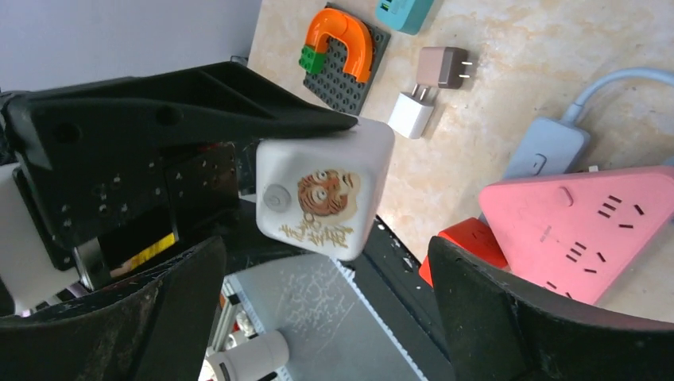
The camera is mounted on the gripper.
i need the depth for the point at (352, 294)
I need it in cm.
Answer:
55.0
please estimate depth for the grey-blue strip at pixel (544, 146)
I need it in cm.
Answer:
29.4
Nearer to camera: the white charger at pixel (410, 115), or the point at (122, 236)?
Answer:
point at (122, 236)
